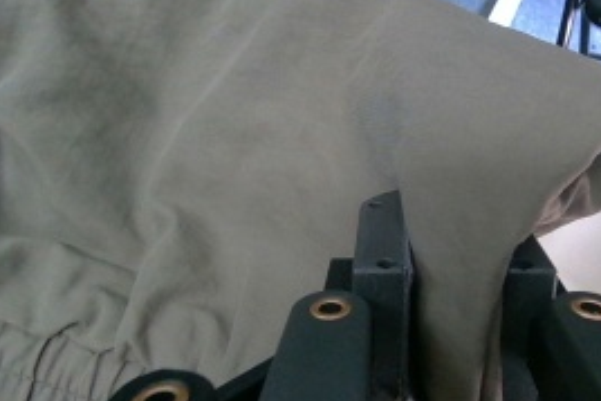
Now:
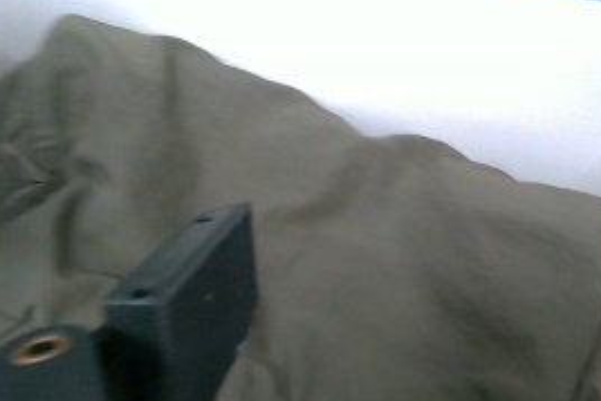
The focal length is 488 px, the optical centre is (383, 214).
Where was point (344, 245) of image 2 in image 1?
hidden
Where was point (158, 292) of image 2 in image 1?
on the gripper
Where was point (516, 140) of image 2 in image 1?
hidden
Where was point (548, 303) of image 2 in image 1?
hidden
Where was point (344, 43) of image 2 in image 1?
hidden
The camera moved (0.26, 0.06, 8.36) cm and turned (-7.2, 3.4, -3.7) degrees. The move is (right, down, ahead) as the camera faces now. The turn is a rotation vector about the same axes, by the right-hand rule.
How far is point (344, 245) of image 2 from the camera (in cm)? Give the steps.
Same point in image 1: hidden, so can't triangulate
Depth ≈ 18.2 cm
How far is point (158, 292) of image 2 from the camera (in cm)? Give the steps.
Same point in image 1: it moves with the camera, so can't triangulate
Depth ≈ 6.6 cm
